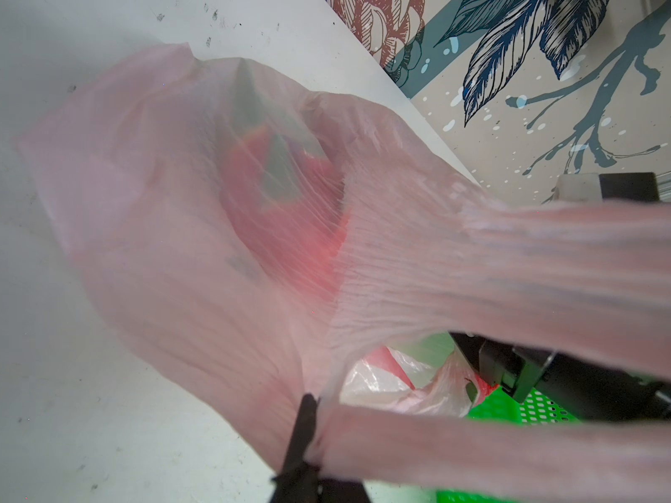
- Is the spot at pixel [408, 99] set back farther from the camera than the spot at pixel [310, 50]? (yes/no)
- Yes
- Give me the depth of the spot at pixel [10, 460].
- 4.5 inches
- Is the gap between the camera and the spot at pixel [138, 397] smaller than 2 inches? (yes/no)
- No
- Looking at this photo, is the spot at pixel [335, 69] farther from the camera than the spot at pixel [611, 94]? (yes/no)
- No
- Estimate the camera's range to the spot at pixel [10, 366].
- 4.8 inches
